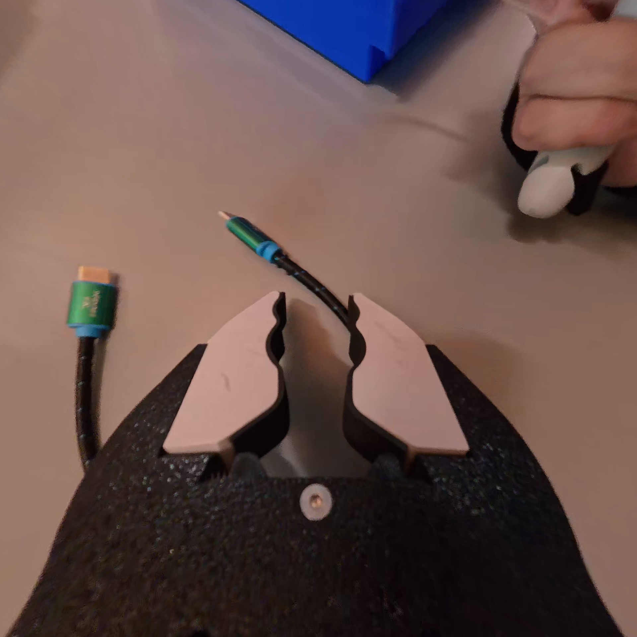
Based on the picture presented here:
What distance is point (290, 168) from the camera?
172 mm

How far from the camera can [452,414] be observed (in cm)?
6.9

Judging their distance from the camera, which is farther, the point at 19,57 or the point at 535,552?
the point at 19,57

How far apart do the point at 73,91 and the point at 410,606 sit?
0.328 metres

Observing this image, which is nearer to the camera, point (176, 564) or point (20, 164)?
point (176, 564)

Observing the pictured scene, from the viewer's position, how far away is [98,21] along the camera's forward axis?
208mm

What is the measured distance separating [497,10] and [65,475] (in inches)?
15.52

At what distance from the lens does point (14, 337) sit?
6.53 inches

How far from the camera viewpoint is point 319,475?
0.453ft

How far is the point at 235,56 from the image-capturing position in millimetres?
192

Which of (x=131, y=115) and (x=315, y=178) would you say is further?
(x=131, y=115)

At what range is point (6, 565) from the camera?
0.141 m

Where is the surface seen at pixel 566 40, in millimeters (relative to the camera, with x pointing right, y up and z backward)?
(77, 87, -83)

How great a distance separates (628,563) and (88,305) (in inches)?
11.75

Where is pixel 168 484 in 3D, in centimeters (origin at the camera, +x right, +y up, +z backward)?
(-3.1, -3.4, -5.5)

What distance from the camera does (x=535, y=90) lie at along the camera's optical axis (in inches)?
3.74

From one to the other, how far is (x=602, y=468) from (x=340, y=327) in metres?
0.142
